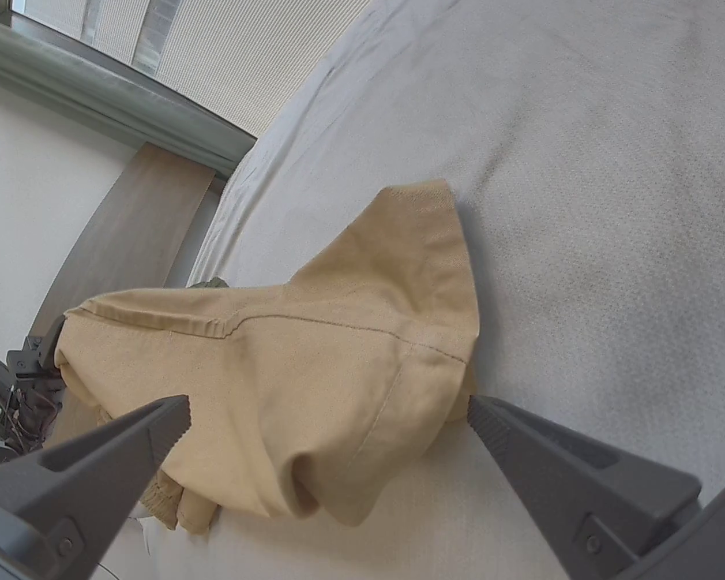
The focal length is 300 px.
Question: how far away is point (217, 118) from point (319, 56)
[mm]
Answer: roughly 559 mm

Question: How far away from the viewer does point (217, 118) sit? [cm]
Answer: It's about 114.2 cm away.

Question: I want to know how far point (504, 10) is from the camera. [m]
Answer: It's roughly 0.186 m from the lens.

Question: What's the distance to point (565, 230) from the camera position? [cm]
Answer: 11.6 cm, roughly.

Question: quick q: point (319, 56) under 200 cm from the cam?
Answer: yes

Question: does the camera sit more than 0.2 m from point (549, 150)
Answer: no

